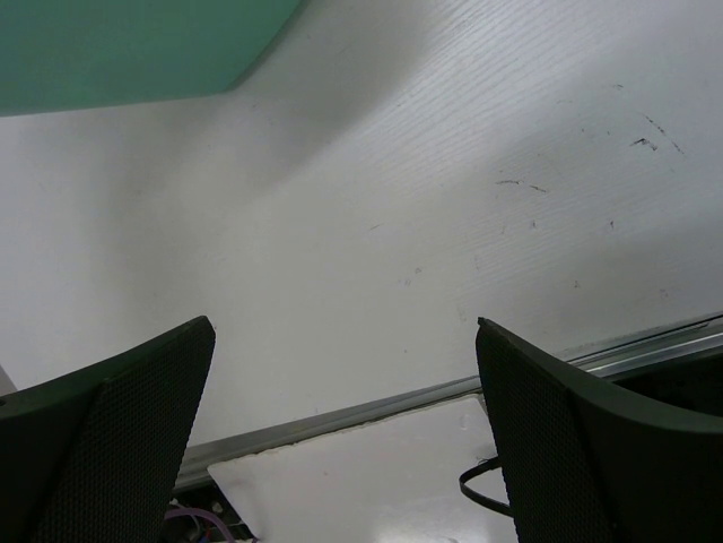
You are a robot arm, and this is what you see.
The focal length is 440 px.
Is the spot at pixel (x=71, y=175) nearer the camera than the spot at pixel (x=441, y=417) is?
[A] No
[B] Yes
[A]

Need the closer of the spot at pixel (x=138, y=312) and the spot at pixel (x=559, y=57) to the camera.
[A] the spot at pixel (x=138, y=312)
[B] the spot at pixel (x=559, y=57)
[B]

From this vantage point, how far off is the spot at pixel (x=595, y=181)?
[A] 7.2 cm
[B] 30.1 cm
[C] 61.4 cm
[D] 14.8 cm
[B]

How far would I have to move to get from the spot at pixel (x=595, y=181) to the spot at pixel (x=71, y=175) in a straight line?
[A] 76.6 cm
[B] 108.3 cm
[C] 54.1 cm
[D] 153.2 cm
[C]

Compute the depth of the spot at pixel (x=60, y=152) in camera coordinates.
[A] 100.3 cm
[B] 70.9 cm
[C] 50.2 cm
[C]

